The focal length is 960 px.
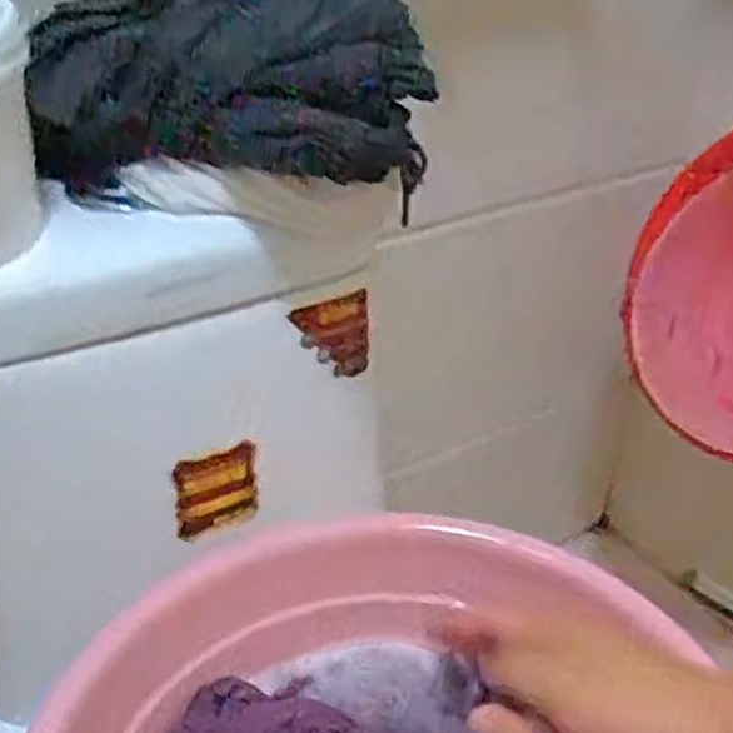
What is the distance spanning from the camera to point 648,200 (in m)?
1.150

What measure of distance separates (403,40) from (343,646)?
38.2cm

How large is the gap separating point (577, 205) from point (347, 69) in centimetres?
57.4

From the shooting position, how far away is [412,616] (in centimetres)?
61.9

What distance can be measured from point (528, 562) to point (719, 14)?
79.3 cm

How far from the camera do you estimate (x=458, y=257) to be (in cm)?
108.8

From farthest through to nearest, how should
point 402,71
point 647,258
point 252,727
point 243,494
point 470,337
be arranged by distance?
point 470,337, point 647,258, point 243,494, point 402,71, point 252,727

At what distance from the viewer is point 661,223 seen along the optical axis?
3.326 ft

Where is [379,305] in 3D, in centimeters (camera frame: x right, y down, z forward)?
(1.5, -6.7, 109.9)

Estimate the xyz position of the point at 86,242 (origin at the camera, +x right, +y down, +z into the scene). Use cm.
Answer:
(-17.3, -7.6, 61.2)

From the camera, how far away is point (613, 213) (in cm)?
114.0

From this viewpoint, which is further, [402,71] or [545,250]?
[545,250]

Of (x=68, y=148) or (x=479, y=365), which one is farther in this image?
(x=479, y=365)

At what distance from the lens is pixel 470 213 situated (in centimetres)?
106.5

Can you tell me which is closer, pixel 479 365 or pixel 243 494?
pixel 243 494

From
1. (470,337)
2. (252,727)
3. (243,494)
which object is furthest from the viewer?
(470,337)

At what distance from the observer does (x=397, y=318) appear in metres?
1.117

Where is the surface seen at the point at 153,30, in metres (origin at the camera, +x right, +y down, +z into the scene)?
(-0.128, -0.201, 0.606)

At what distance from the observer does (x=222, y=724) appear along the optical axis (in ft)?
1.796

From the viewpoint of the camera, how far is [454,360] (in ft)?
3.786

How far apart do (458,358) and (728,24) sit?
48.8 cm

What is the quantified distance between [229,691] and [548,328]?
0.702m

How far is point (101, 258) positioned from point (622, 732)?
410mm
